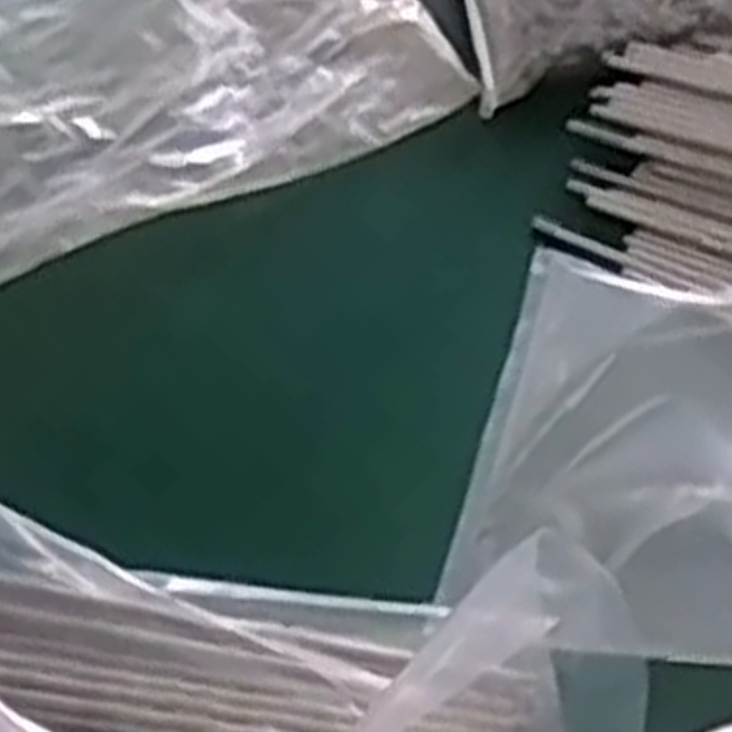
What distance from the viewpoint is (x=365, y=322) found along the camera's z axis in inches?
26.20

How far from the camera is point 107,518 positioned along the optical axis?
0.60m

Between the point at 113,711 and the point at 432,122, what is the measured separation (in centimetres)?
31.6

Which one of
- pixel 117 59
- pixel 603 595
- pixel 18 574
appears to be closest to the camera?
pixel 603 595

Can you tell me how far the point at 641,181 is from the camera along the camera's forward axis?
68.9 cm

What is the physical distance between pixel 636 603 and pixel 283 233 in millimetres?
243

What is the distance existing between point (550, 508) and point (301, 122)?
0.790 feet

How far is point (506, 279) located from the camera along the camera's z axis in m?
0.67

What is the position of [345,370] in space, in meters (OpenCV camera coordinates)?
(-0.008, 0.002, 0.650)

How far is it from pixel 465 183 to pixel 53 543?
0.25m

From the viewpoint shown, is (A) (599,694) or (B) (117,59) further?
(B) (117,59)

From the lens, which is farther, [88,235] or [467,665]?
[88,235]

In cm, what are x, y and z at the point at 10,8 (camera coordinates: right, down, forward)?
(-17.6, -17.5, 78.6)

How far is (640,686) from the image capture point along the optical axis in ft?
1.78

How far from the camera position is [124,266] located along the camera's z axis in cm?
68.0

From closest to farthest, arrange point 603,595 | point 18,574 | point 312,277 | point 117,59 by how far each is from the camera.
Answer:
point 603,595
point 18,574
point 312,277
point 117,59

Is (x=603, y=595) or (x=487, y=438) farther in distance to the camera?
(x=487, y=438)

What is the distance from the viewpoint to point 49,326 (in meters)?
0.66

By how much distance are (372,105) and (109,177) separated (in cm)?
12.7

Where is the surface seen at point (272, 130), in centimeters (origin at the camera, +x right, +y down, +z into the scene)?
(-4.3, -10.8, 73.0)

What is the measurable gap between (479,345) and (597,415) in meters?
0.07

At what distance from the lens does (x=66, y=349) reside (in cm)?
64.7

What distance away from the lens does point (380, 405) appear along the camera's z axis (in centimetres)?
64.1
